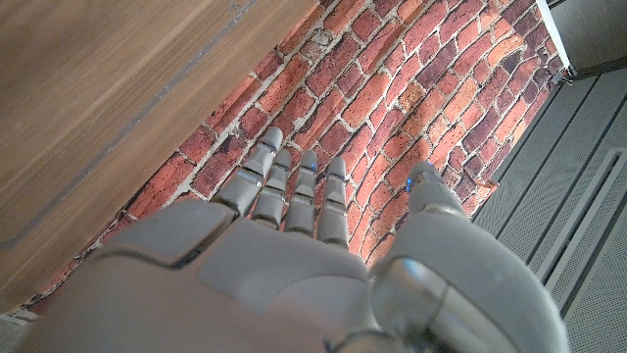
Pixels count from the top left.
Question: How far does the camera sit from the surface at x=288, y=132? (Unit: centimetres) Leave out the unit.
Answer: 63.4

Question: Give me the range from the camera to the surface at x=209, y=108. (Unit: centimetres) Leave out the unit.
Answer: 53.0

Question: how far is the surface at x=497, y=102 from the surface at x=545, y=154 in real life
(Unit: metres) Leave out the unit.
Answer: 1.123

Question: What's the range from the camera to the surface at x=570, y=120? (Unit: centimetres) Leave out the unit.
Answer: 151.2

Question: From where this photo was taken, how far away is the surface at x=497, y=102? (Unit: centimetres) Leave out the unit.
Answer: 80.5

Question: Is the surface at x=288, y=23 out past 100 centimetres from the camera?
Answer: No

